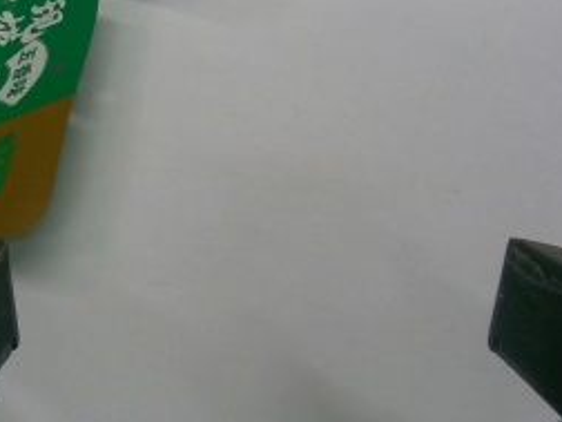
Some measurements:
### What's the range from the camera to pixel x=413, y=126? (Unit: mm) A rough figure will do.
213 millimetres.

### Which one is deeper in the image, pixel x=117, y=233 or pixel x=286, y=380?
Pixel x=117, y=233.

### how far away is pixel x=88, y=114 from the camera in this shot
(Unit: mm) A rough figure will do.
208 millimetres.

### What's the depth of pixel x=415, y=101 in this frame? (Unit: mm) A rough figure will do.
222 millimetres.

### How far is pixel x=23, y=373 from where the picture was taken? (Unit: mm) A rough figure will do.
140 millimetres.

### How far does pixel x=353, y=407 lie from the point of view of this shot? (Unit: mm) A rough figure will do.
144 millimetres.

